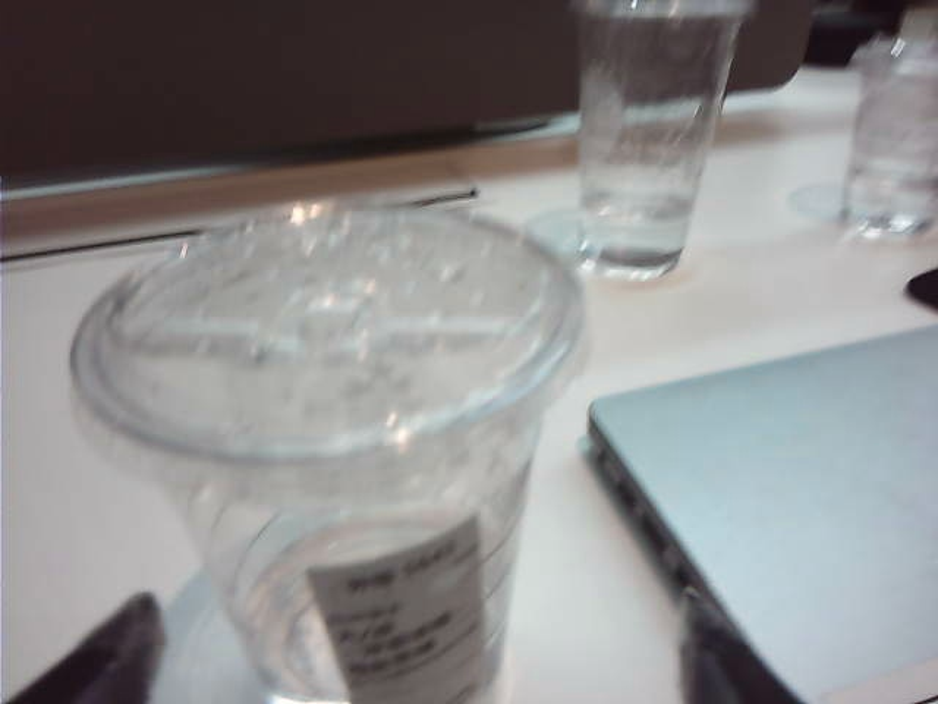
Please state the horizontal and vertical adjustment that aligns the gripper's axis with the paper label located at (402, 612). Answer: left: 0.006 m and down: 0.025 m
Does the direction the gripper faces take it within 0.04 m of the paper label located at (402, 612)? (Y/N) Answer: Y
